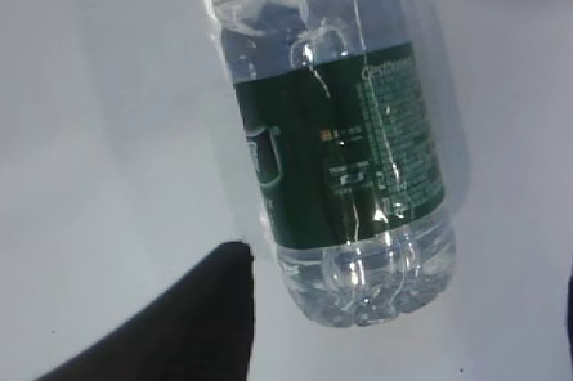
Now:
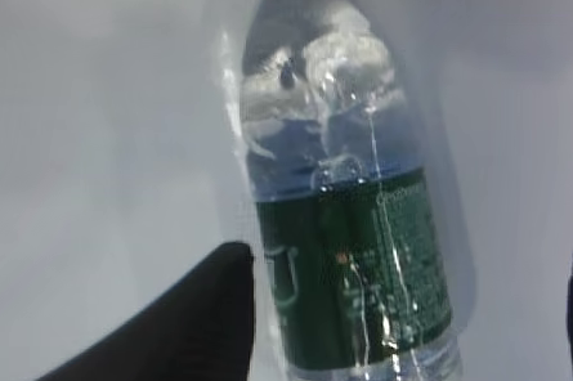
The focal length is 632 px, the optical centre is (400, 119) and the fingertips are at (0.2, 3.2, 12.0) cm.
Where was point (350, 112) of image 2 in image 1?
out of view
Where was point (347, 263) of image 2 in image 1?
[332, 140]
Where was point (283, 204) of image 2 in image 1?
[263, 81]
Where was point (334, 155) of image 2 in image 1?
[314, 27]
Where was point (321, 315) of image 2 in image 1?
[307, 194]
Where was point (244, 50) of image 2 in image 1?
out of view
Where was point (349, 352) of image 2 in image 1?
[338, 229]
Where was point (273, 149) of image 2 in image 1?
[249, 24]
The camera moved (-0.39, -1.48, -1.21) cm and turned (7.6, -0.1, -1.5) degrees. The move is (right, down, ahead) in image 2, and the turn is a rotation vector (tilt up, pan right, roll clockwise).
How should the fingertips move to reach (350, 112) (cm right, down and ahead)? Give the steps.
In image 1: out of view, so can't triangulate
Depth by eye ≈ 21.3 cm
Right of the camera = (x - centre x) * depth / focal length = (350 - 400) * 21.3 / 632 = -1.7 cm
Down from the camera = (y - centre y) * depth / focal length = (112 - 119) * 21.3 / 632 = -0.2 cm
From the fingertips = (right, down, depth) - fingertips = (-1.7, -0.2, 21.3) - (0.2, 3.2, 12.0) = (-1.9, -3.4, 9.3) cm
Would closing now pinch that exact spot? no
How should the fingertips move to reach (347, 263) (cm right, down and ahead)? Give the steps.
In image 1: (332, 140)
Lens distortion: small
Without the rotation = (332, 140) rotated by (-7.6, 0.1, 1.5) degrees = (331, 223)
Shift in y = 223 - 263 = -40 px
Pixels from centre = 223 - 119 = 104 px
Depth = (focal length * move down - pixels from centre * move ahead) / shift = (632 * (-1.48) - 104 * (-1.21)) / (-40) = (-935.36 - (-125.84)) / (-40) = -809.52 / (-40) = 20.2 cm
Right of the camera = (x - centre x) * depth / focal length = (347 - 400) * 20.2 / 632 = -1.7 cm
Down from the camera = (y - centre y) * depth / focal length = (263 - 119) * 20.2 / 632 = 4.6 cm
From the fingertips = (right, down, depth) - fingertips = (-1.7, 4.6, 20.2) - (0.2, 3.2, 12.0) = (-1.9, 1.4, 8.2) cm
Would closing now pinch that exact spot? no
